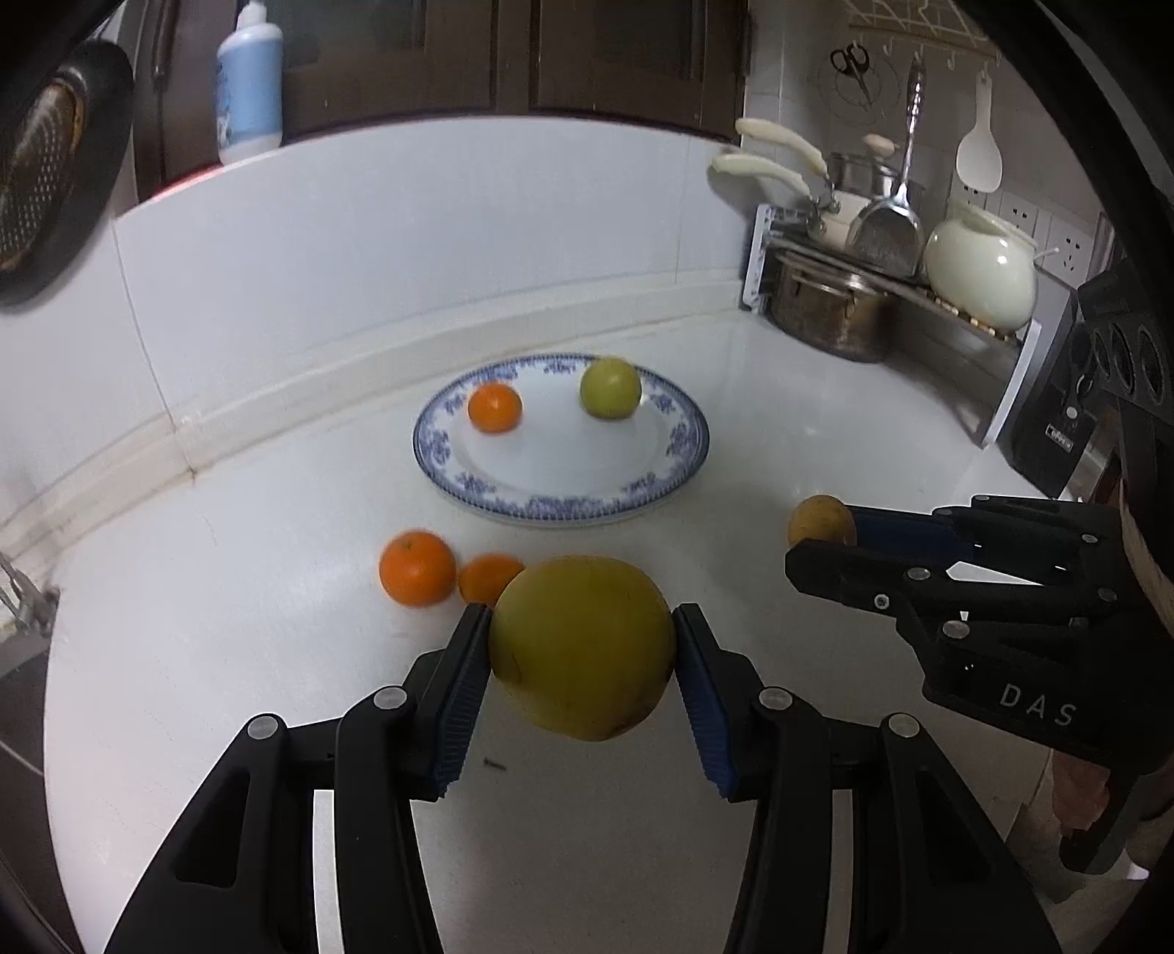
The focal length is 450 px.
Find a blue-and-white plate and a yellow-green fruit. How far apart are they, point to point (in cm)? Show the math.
Blue-and-white plate: pixel (564, 468), depth ~ 30.3 cm
Yellow-green fruit: pixel (580, 630), depth ~ 9.3 cm
Difference across the image ~ 4.9 cm
Depth difference = 30.3 - 9.3 = 21.0 cm
Total distance = sqrt(difference across the image**2 + depth difference**2) = sqrt(4.9**2 + 21.0**2) = 21.6 cm
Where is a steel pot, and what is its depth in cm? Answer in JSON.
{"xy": [833, 310], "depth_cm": 45.6}
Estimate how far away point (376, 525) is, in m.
0.263
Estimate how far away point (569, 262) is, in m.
0.425
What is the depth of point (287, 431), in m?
0.339
